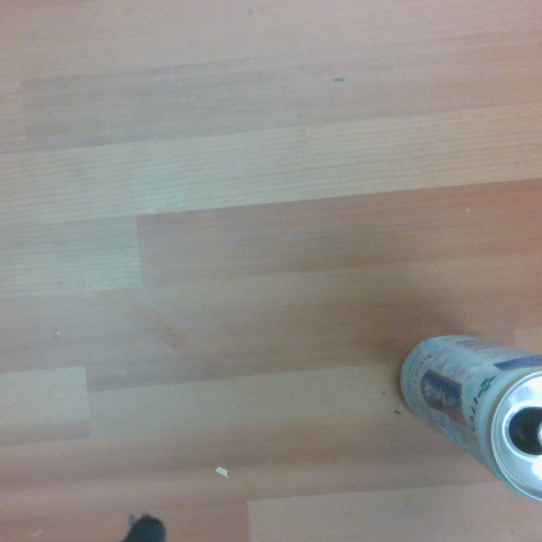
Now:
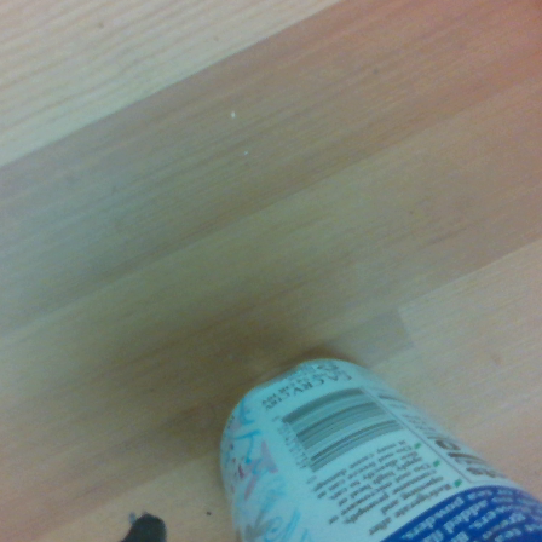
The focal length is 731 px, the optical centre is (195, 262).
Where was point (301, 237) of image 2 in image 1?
[478, 277]
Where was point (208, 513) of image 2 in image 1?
[384, 392]
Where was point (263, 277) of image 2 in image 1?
[452, 289]
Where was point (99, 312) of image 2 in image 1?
[368, 276]
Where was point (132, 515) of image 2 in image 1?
[347, 378]
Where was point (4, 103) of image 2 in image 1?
[363, 167]
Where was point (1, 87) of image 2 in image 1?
[365, 160]
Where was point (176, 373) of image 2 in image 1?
[393, 319]
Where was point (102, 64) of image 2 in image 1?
[414, 165]
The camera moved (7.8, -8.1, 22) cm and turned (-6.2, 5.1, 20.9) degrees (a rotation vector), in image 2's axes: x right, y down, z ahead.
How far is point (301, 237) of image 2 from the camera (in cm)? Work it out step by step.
Same point in image 1: (478, 277)
Lens distortion: small
Corrected for the turn = (478, 277) rotated by (6.2, -5.1, -20.9) degrees = (382, 111)
Shift in y = 111 − 237 = -126 px
Pixels from centre = 111 − 262 = -151 px
Depth = (focal length × move down − pixels from centre × move ahead) / shift = (731 × (-8.1) − (-151) × 22) / (-126) = (-5921.1 − (-3322)) / (-126) = -2599.1 / (-126) = 20.6 cm
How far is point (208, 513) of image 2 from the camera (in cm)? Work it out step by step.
Same point in image 1: (384, 392)
Lens distortion: small
Corrected for the turn = (384, 392) rotated by (6.2, -5.1, -20.9) degrees = (335, 250)
Shift in y = 250 − 513 = -263 px
Pixels from centre = 250 − 262 = -12 px
Depth = (focal length × move down − pixels from centre × move ahead) / shift = (731 × (-8.1) − (-12) × 22) / (-263) = (-5921.1 − (-264)) / (-263) = -5657.1 / (-263) = 21.5 cm
